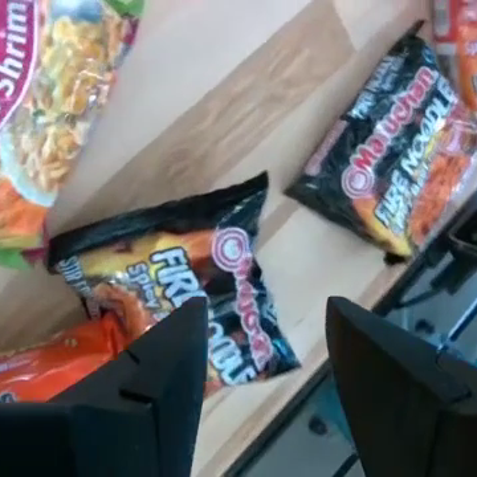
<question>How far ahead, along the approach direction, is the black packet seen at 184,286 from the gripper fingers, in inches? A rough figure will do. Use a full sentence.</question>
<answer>The approach-axis offset between the TCP and the black packet seen at 184,286 is 4 in.</answer>
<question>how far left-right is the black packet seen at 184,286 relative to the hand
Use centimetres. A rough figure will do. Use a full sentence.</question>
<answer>The arm's lateral step to align the jaws with the black packet seen at 184,286 is 3 cm left.</answer>
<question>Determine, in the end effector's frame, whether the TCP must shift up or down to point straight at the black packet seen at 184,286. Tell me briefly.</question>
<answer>The gripper should go down.</answer>
